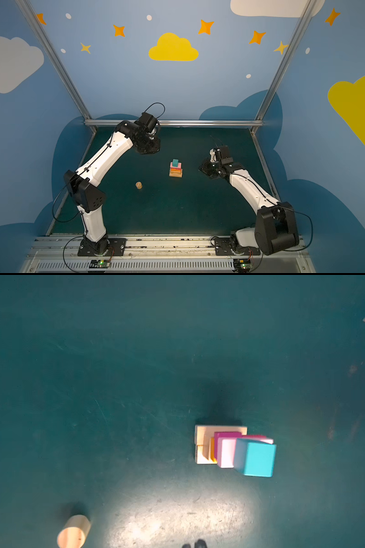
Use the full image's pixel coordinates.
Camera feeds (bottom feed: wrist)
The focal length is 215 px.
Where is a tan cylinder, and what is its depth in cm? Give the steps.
Location: (73, 533)
Edges: (64, 526), (85, 539)
Size in the image = sqrt((85 - 64)**2 + (539 - 526)**2) = 25 px
True size ~ 2.9 cm
Distance = focal length * true size / size in the image = 215 * 2.9 / 25 = 24.9 cm
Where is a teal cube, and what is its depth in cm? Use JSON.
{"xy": [255, 457], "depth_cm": 20.0}
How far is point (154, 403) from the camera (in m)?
0.287
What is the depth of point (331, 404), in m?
0.358
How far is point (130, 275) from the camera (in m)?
0.262
